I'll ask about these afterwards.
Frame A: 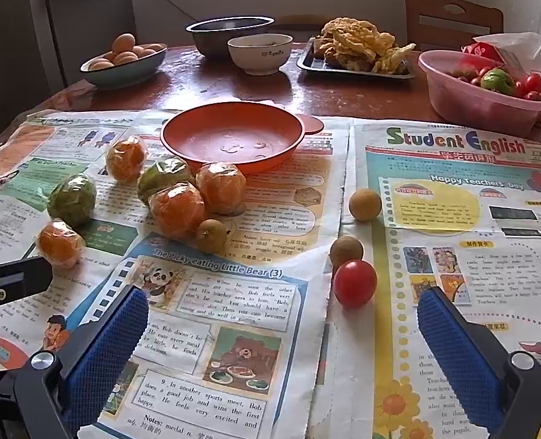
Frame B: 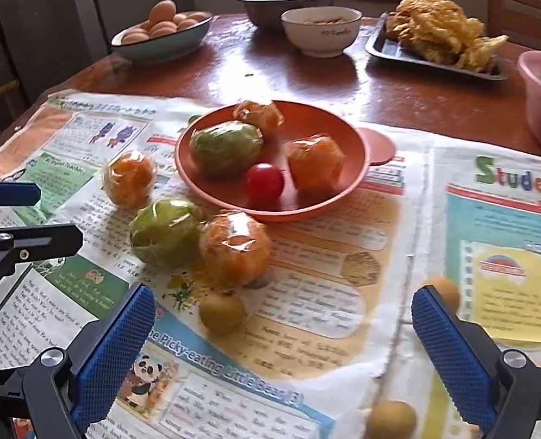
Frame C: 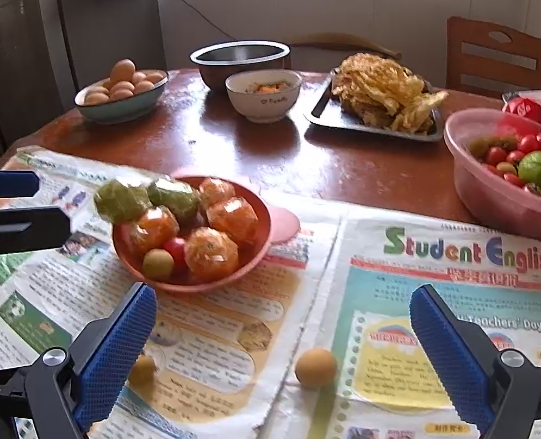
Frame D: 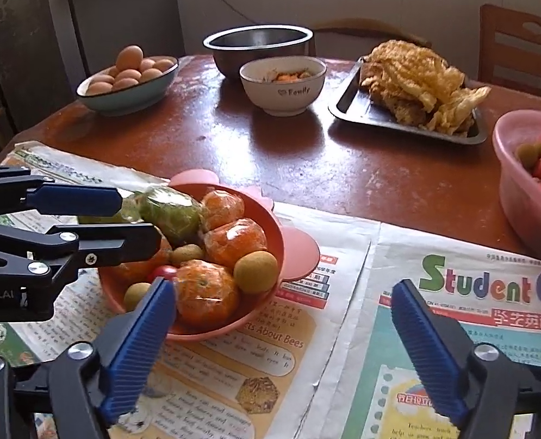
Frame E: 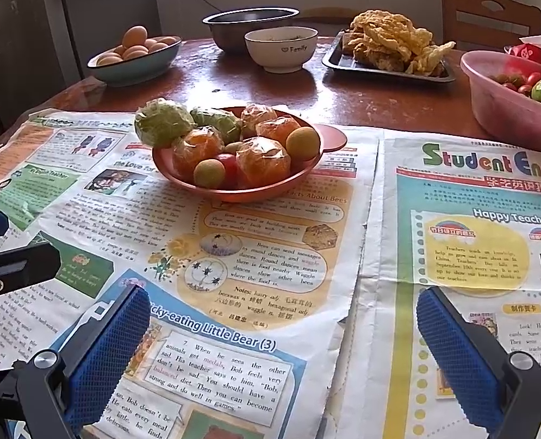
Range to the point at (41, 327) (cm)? Close to 18.1 cm.
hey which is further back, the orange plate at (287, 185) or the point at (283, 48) I think the point at (283, 48).
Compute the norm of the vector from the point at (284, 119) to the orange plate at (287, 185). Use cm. approx 7.0 cm
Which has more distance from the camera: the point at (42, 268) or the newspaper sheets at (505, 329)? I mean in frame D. The more distant is the newspaper sheets at (505, 329).
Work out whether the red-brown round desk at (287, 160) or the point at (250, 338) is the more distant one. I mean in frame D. The farther one is the red-brown round desk at (287, 160).
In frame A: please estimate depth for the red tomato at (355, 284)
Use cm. About 19.3 cm.
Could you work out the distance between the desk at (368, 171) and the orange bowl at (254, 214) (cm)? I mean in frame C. Estimated: 17.3 cm.
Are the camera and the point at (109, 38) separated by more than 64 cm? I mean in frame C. yep
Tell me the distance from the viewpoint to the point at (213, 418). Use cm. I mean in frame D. It's about 16.8 cm away.
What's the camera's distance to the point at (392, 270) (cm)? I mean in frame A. Depth: 22.2 cm.
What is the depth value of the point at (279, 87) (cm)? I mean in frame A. About 49.4 cm from the camera.
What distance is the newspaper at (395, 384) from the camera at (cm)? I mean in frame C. 19.2 cm, roughly.
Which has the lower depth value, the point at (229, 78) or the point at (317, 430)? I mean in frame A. The point at (317, 430), I think.
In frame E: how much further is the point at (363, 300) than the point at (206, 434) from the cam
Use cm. Around 5.1 cm deeper.
